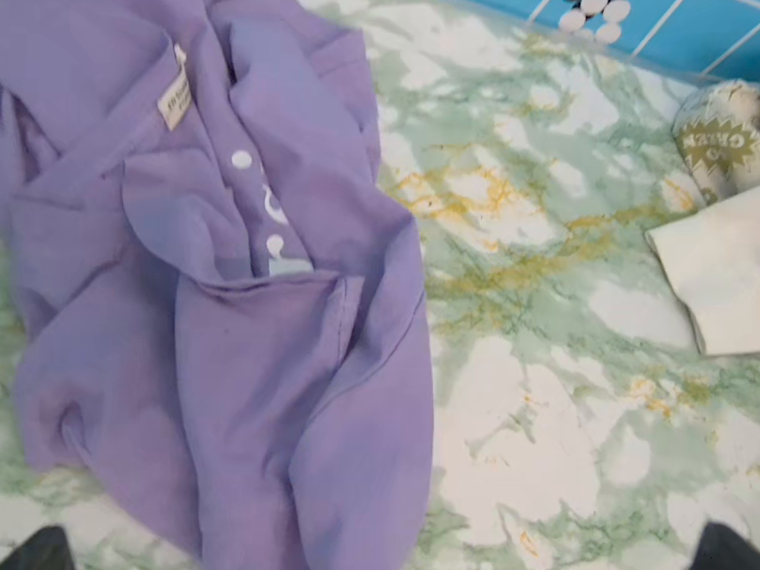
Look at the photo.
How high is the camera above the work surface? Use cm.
32.1 cm.
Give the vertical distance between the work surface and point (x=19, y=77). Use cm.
2.8 cm.
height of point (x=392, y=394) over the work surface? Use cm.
4.5 cm.
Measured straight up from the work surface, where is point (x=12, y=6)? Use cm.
3.4 cm.
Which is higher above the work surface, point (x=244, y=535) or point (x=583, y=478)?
Point (x=244, y=535).
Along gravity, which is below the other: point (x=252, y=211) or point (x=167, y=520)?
Point (x=167, y=520).
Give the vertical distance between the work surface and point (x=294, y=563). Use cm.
2.8 cm.
